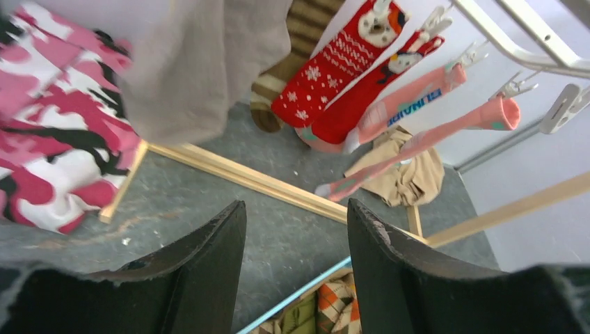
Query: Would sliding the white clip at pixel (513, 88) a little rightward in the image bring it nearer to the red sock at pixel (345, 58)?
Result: No
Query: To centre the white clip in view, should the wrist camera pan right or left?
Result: Right
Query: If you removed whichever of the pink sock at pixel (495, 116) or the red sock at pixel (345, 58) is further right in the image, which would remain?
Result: The red sock
